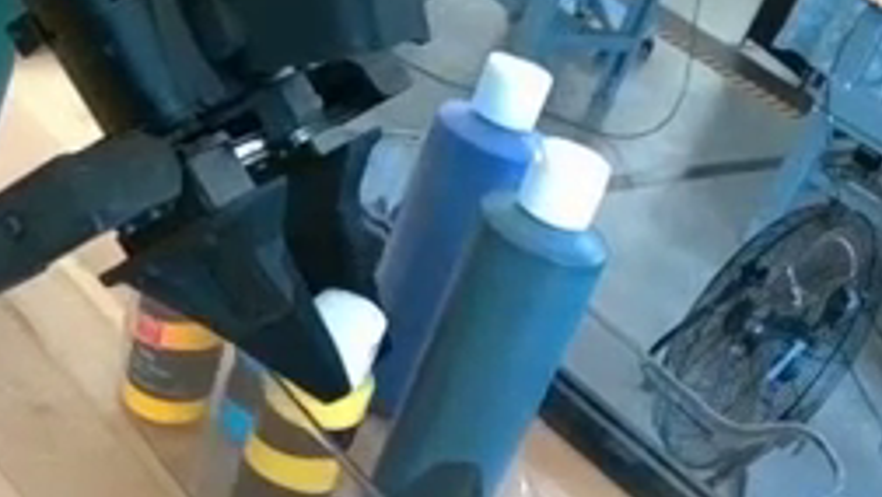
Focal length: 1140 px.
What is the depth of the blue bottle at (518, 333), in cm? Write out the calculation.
Physical size ~ 4.5 cm
Endpoints: (446, 303), (562, 352)
Apparent size = sqrt((562 - 446)**2 + (352 - 303)**2) = 126 px
Depth = focal length * physical size / apparent size = 1140 * 4.5 / 126 = 40.7 cm
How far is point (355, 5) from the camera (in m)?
0.316
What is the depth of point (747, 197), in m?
3.688
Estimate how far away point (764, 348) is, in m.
2.006
